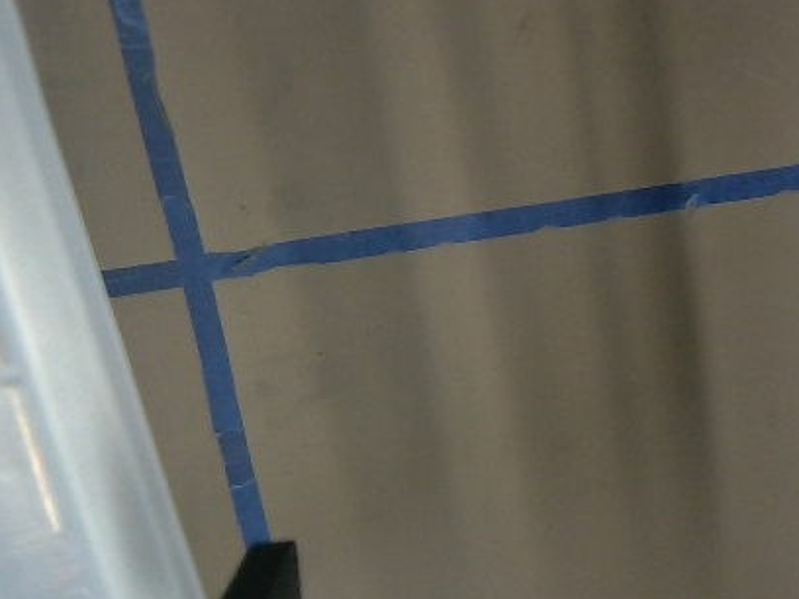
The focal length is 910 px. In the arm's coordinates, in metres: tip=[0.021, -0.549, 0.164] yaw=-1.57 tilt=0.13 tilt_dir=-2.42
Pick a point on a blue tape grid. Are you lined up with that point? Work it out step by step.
Blue tape grid: pixel (517, 216)
Where the gripper would land: (494, 290)
Gap right in the image ~ 0.008 m
Gap up in the image ~ 0.027 m
Image right, in the arm's axes = (cos(yaw), sin(yaw)) = (cos(-1.57), sin(-1.57)) = (0.001, -1.000)
Image up, in the arm's axes = (-sin(yaw), cos(yaw)) = (1.000, 0.001)
Move = gap right * image right + gap up * image up = 0.008 * (0.001, -1.000) + 0.027 * (1.000, 0.001) = (0.027, -0.008) m
Goal = tip + move = (0.021, -0.549) + (0.027, -0.008) = (0.048, -0.557) m
Distance to move = sqrt(0.027**2 + (-0.008)**2) = 0.028 m
Lined up (within 0.02 m)? 0.028 >= 0.02, so no
